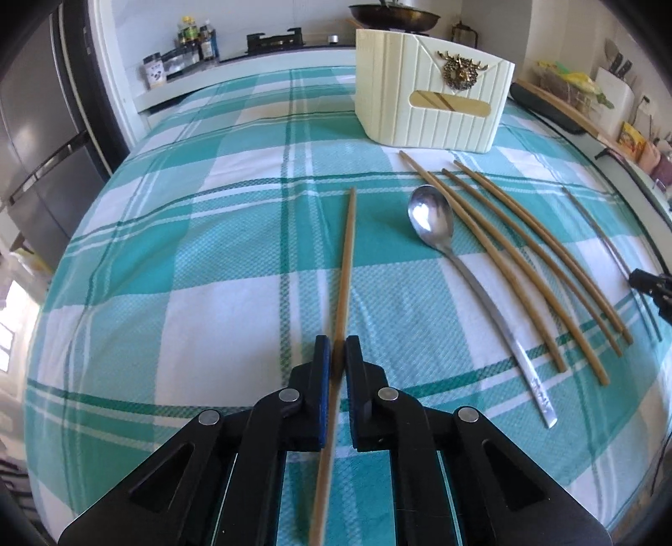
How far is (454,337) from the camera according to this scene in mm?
128

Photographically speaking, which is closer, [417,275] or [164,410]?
[164,410]

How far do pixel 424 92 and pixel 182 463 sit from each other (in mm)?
294

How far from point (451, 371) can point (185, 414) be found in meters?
0.139

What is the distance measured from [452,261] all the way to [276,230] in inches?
4.70

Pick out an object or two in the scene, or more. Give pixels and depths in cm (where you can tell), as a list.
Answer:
- chopstick [347,251]: 15.9 cm
- metal spoon [433,219]: 15.8 cm
- teal-and-white checked cloth [176,260]: 16.0 cm
- steel refrigerator [37,138]
- cream ribbed holder [433,93]: 18.7 cm

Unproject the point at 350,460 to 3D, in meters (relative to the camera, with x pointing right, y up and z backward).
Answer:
(0.008, -0.081, -0.095)

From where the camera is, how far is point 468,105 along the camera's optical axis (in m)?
0.194

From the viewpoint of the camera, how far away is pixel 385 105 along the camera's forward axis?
20.4 centimetres

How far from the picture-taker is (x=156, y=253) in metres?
0.164

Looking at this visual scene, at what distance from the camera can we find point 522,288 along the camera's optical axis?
140mm

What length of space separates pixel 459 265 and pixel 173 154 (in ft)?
1.115

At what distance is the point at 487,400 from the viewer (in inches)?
4.17

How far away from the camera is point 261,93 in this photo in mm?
385

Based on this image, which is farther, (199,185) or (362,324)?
(199,185)

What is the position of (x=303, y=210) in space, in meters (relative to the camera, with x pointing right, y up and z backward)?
(-0.022, 0.050, -0.184)

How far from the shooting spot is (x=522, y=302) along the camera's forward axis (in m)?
0.137

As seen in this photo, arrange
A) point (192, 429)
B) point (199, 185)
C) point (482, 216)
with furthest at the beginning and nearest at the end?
point (199, 185), point (482, 216), point (192, 429)
